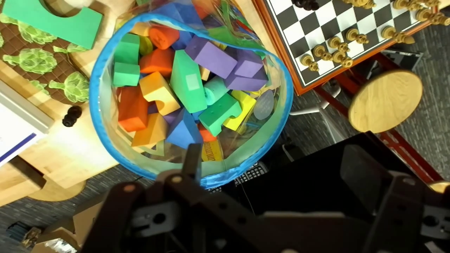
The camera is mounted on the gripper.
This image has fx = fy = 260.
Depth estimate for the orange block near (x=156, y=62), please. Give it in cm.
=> 40.9 centimeters
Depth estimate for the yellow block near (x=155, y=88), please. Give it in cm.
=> 41.6 centimeters
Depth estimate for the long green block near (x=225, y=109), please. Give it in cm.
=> 47.6 centimeters
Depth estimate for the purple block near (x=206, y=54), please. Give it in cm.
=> 39.0 centimeters
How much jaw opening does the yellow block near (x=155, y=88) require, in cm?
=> 4.4 centimeters
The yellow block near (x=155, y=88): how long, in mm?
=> 78 millimeters
